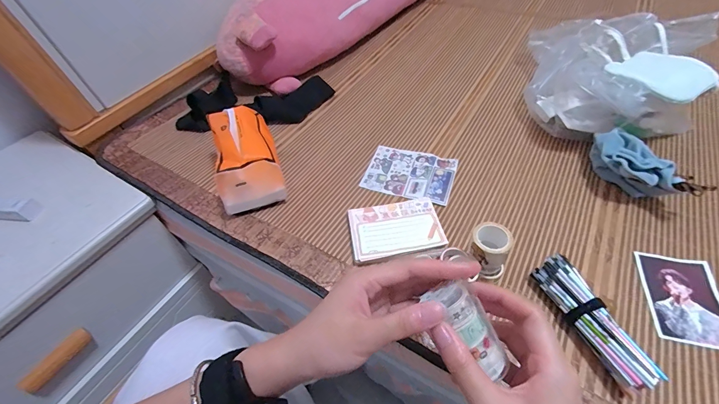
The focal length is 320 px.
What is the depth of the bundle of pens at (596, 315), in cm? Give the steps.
Edges: (544, 261), (652, 389)
Physical size ≈ 17.3 cm
Apparent size = √((652 − 544)² + (389 − 261)²) = 167 px
Distance = focal length × physical size / apparent size = 320 × 17.3 / 167 = 33.1 cm
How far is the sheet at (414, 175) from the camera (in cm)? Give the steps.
Edges: (367, 167), (452, 185)
Physical size ≈ 13.9 cm
Apparent size = √((452 − 367)² + (185 − 167)²) = 87 px
Distance = focal length × physical size / apparent size = 320 × 13.9 / 87 = 51.1 cm
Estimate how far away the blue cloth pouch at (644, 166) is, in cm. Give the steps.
Edges: (597, 133), (701, 195)
Physical size ≈ 16.6 cm
Apparent size = √((701 − 597)² + (195 − 133)²) = 121 px
Distance = focal length × physical size / apparent size = 320 × 16.6 / 121 = 43.9 cm
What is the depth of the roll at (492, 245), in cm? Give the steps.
Edges: (492, 222), (492, 276)
Physical size ≈ 6.0 cm
Apparent size = 276 − 222 = 54 px
Distance = focal length × physical size / apparent size = 320 × 6.0 / 54 = 35.6 cm
